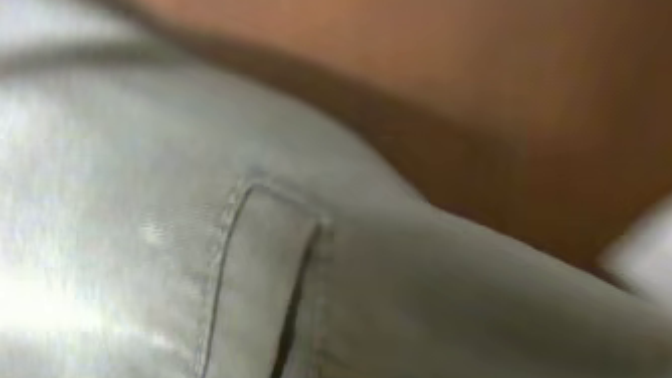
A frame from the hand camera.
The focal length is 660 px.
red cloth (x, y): not in the image
khaki cloth position in the image: (57, 284)
